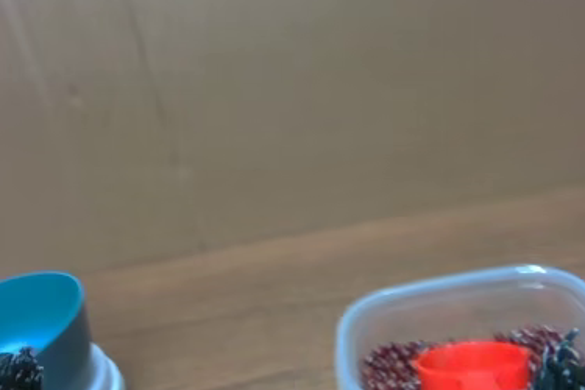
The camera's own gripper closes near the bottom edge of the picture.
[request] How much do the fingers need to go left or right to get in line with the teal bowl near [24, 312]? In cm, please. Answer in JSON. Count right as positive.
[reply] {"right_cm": -23.3}
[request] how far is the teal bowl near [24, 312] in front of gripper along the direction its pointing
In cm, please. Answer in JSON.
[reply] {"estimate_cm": 28.3}
